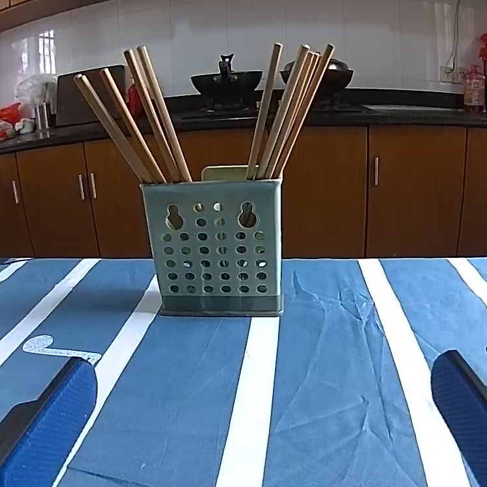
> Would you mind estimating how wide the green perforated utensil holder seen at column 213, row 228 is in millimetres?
128
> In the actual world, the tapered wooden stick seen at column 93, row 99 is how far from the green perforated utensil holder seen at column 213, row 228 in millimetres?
163
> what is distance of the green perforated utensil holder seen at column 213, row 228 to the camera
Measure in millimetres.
380
